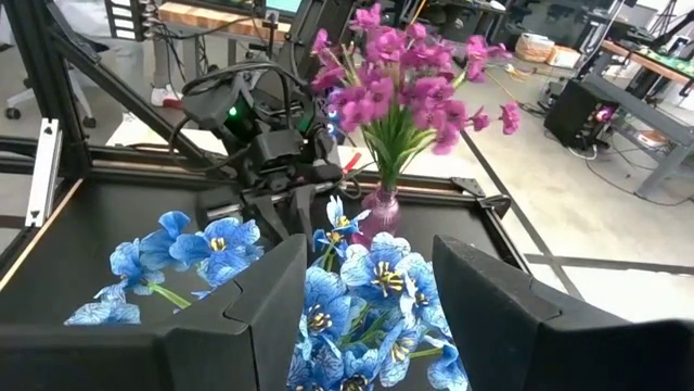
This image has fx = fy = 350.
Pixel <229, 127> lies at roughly 0.41 m from the camera.
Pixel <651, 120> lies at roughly 2.62 m from the camera.
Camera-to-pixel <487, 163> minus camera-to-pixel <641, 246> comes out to 0.49 m.
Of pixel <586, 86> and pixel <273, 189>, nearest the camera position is pixel <273, 189>.
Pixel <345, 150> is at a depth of 0.78 m.
